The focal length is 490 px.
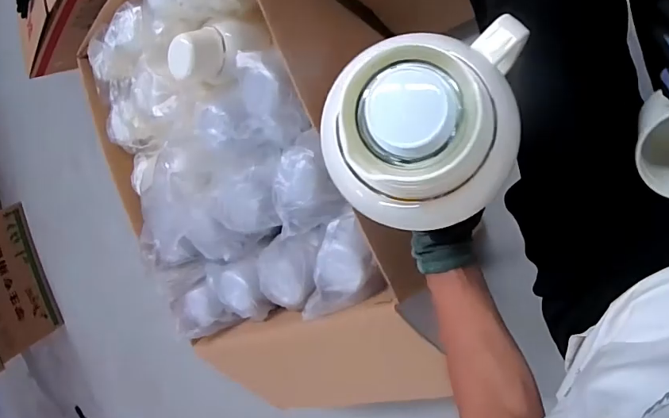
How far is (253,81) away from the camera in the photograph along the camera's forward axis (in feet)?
2.203

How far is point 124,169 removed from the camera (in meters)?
0.928

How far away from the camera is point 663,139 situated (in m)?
0.350

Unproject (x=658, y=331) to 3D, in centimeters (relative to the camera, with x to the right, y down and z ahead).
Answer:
(22.2, 8.6, 27.6)

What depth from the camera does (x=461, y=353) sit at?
415 millimetres

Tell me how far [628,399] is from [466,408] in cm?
19.1

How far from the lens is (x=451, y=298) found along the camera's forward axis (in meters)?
0.437

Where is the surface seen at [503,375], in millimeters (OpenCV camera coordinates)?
(145, 147, 392)

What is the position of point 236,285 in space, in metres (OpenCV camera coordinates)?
(-0.174, 0.127, 0.827)

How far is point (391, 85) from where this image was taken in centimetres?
21.6

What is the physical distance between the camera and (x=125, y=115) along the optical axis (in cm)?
87.4

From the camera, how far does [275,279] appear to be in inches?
28.62

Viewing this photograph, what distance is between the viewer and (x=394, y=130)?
21.6 cm
